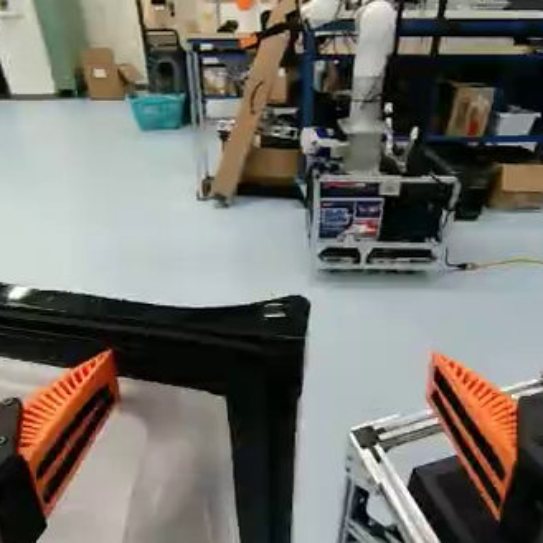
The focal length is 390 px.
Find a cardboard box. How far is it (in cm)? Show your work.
Location: (524, 187)
Edge pixels: (524, 164), (524, 208)
Size in the image = 208 - 164 = 44 px
Actual size ≈ 26.6 cm
Distance from the camera = focal length · actual size / size in the image = 390 · 26.6 / 44 = 235.8 cm
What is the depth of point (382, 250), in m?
1.668
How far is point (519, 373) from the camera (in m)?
1.255
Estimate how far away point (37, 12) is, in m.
5.484
